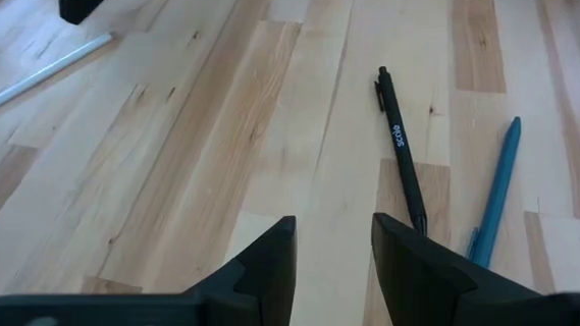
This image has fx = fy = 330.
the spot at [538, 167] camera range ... 21.5 cm
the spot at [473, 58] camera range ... 27.6 cm
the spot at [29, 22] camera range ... 38.1 cm
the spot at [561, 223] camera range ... 19.3 cm
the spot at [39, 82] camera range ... 32.3 cm
